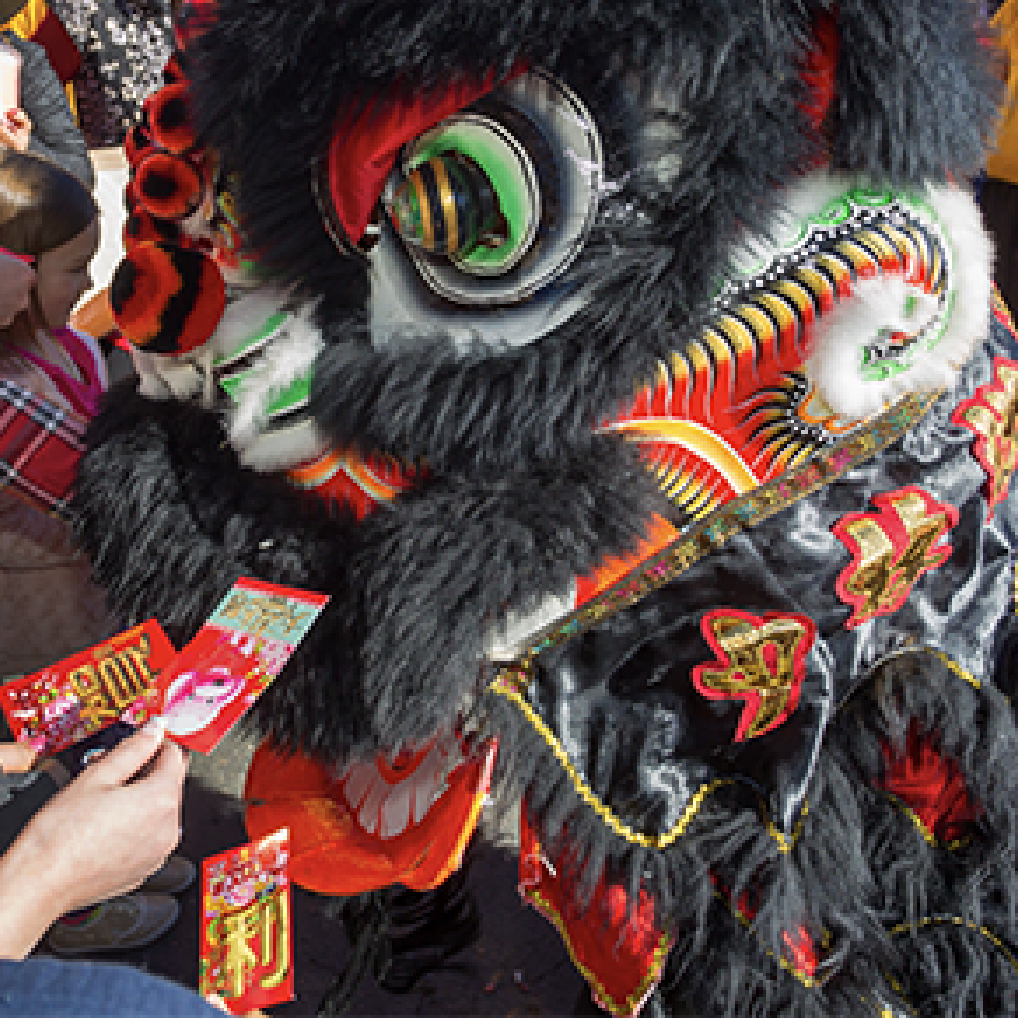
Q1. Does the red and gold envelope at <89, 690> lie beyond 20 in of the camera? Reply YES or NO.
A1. YES

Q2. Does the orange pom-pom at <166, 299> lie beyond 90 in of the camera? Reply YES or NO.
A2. NO

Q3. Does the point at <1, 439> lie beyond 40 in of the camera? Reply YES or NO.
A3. YES

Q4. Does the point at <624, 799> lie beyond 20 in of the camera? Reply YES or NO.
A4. YES

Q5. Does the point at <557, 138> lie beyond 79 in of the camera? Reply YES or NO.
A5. NO

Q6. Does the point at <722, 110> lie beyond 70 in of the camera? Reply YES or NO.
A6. NO

